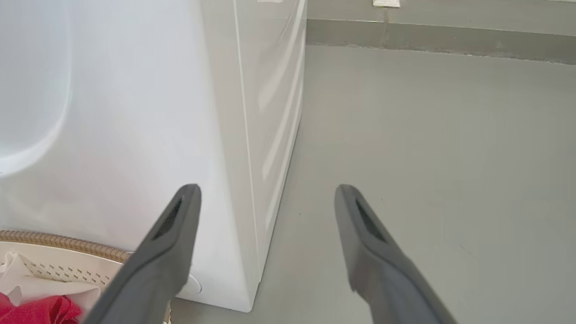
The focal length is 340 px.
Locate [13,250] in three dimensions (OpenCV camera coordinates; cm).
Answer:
(-32.7, 10.6, 36.8)

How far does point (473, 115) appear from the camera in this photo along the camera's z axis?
0.783 metres

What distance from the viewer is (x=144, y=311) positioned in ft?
0.214

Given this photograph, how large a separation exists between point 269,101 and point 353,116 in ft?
1.439

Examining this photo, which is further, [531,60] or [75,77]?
[531,60]

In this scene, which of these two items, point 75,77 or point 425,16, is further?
point 425,16

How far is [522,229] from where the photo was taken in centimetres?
56.1

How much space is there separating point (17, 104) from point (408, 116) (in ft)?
2.355

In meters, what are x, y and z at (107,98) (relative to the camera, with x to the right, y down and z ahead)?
(-0.116, -0.041, 0.208)

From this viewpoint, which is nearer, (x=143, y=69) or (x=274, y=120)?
(x=143, y=69)

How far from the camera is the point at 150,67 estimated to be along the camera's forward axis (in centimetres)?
18.8

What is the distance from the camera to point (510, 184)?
63.2 cm

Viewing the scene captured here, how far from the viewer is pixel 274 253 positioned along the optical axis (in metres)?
0.516

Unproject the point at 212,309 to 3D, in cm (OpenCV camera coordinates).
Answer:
(-10.3, 20.1, 44.9)

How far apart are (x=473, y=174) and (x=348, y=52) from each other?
51.6 cm

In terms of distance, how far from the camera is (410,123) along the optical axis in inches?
29.91

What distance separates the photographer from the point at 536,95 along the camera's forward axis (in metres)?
0.842

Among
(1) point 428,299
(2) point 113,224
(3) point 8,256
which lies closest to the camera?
(1) point 428,299

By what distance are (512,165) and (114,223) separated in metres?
0.693

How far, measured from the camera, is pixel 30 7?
19.3 cm

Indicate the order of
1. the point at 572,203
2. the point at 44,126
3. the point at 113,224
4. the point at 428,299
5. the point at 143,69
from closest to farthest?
1. the point at 428,299
2. the point at 143,69
3. the point at 44,126
4. the point at 113,224
5. the point at 572,203

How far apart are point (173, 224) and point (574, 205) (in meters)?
0.727

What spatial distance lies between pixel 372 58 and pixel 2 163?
2.930 ft
